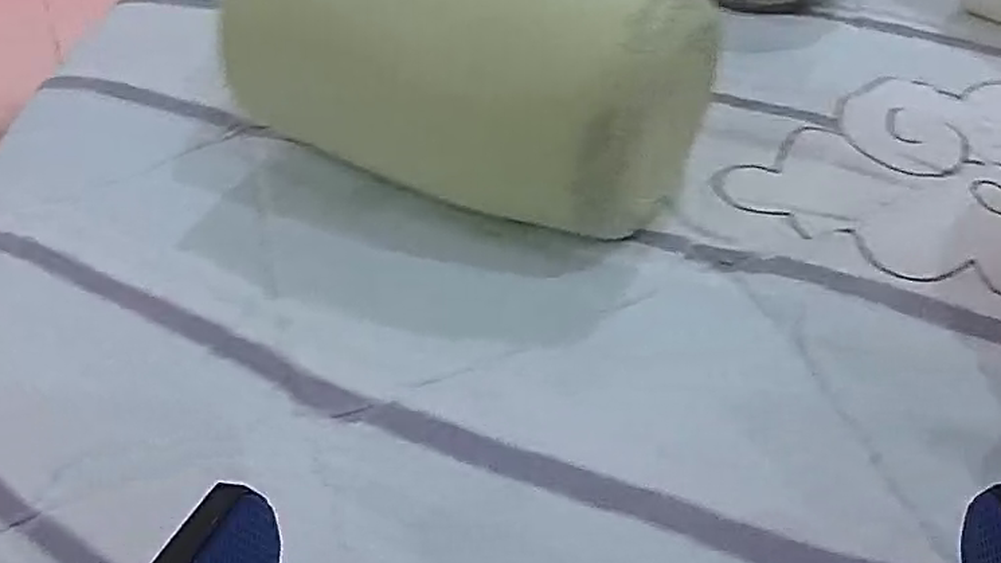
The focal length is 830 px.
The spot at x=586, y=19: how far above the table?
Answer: 2.1 inches
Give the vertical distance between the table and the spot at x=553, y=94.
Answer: 1.7 inches
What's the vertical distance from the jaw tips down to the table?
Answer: 0.6 inches
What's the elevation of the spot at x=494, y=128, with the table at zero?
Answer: 1.4 inches
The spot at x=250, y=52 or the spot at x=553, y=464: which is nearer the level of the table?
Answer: the spot at x=553, y=464
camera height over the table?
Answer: 5.2 inches
